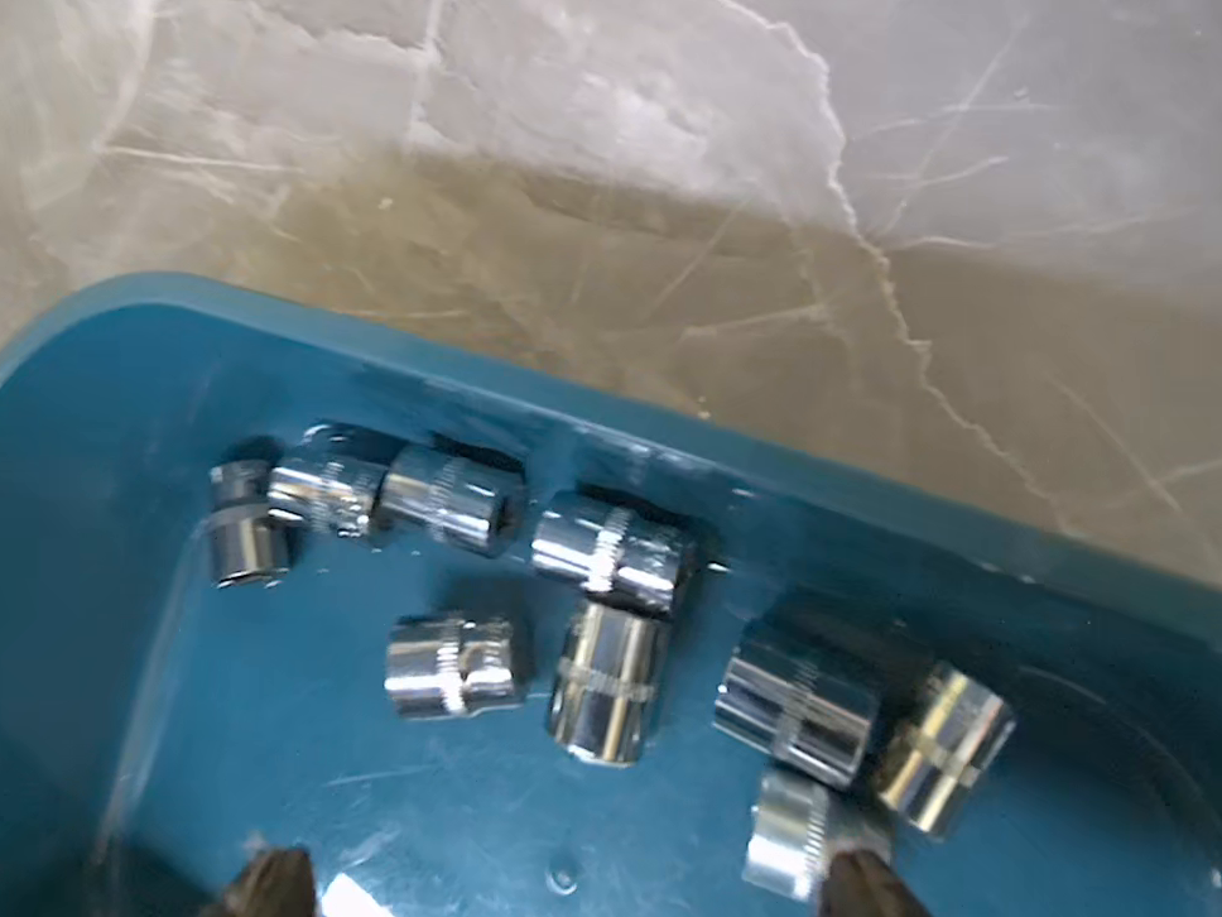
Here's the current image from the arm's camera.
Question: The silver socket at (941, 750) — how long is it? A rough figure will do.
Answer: 24mm

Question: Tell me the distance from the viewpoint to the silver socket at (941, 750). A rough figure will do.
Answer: 138mm

